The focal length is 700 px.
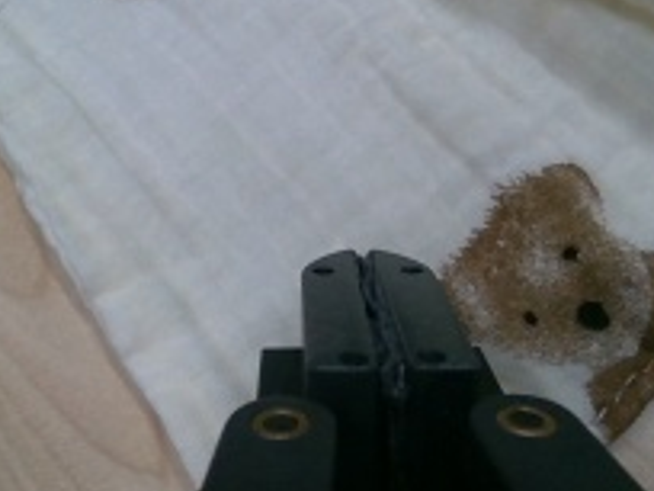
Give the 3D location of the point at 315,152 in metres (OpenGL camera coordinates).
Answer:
(-0.002, 0.017, -0.128)

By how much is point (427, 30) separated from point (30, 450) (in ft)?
0.342

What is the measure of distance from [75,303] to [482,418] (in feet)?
0.259

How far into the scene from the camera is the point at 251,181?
12.7cm

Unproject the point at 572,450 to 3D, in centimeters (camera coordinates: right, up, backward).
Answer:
(2.3, -1.9, -6.5)

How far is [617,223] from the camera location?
100 mm

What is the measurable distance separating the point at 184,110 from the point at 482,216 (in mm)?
62

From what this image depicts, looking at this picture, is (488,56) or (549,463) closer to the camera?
(549,463)

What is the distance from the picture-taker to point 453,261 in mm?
96

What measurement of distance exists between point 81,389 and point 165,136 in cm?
4.9

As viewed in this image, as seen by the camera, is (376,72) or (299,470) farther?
(376,72)

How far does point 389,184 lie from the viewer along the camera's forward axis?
0.406 ft

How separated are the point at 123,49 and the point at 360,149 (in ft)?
0.178

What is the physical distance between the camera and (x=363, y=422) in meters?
0.075

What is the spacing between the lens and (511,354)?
9.0 cm

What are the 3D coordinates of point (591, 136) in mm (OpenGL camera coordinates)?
(38, 15, -101)

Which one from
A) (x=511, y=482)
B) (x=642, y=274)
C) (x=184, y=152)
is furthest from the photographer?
(x=184, y=152)

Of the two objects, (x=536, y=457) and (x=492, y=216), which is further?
(x=492, y=216)

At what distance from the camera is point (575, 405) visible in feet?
0.321

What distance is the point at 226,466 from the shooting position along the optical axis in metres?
0.063

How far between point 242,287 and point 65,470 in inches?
1.62

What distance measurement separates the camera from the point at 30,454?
0.111 m

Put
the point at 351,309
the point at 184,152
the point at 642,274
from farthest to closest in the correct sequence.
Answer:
the point at 184,152
the point at 642,274
the point at 351,309
